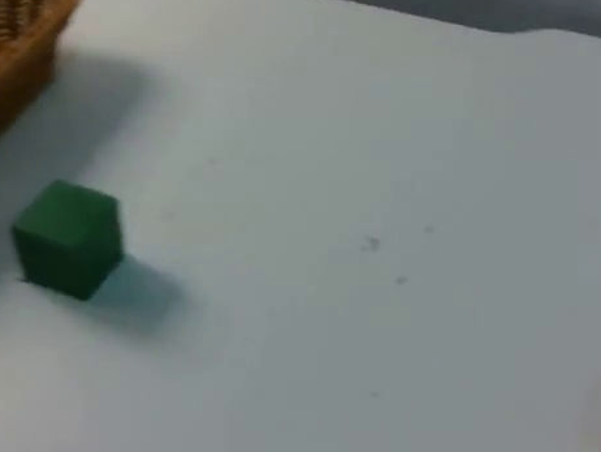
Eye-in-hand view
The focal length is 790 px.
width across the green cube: 0.078 m
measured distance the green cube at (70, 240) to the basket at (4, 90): 0.181 m
